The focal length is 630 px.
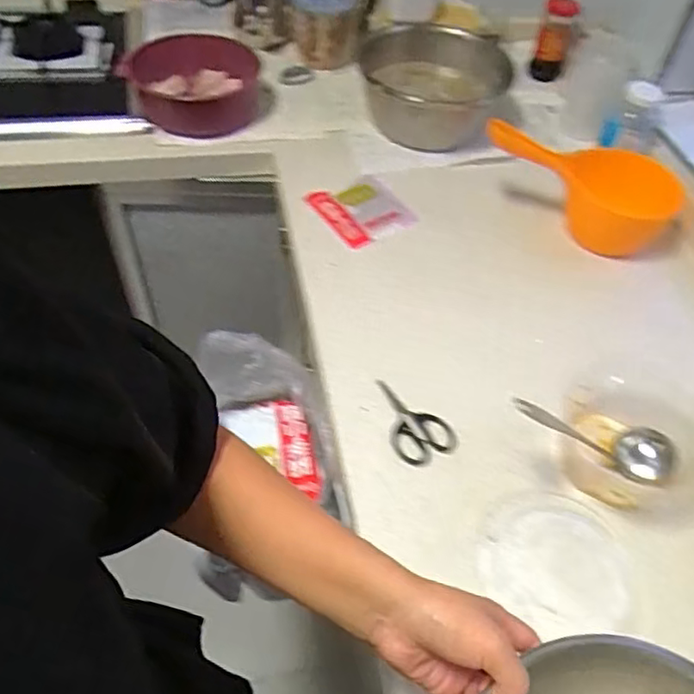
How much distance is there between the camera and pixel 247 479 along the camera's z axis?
1.336 ft

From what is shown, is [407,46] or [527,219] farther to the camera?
[407,46]

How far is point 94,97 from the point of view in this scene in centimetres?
103.5

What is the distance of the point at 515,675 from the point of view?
0.360 metres

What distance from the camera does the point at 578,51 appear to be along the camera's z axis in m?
1.130

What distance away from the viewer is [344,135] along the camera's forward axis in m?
1.042

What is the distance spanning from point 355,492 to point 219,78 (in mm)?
748

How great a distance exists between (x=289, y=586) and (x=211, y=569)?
0.313m

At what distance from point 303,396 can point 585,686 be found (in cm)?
46.5

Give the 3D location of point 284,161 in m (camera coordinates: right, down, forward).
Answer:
(-0.099, -0.295, 1.010)

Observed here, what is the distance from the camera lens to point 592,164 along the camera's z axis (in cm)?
88.7

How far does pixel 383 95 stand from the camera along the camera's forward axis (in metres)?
0.970

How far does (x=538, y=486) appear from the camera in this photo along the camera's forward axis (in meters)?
0.657

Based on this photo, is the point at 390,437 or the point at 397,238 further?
the point at 397,238

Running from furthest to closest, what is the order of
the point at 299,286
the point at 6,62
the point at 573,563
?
the point at 6,62, the point at 299,286, the point at 573,563

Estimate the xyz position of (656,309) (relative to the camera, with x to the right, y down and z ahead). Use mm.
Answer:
(412, -50, 820)

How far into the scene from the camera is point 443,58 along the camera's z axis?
114.4 centimetres

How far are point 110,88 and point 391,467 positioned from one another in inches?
30.79

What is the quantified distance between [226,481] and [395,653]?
14.8cm

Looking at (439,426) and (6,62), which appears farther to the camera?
(6,62)

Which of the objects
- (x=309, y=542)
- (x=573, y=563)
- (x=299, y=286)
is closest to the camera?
(x=309, y=542)

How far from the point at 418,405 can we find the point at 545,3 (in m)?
0.887

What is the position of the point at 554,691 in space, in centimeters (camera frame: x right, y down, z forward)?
(14.0, 23.1, 41.4)
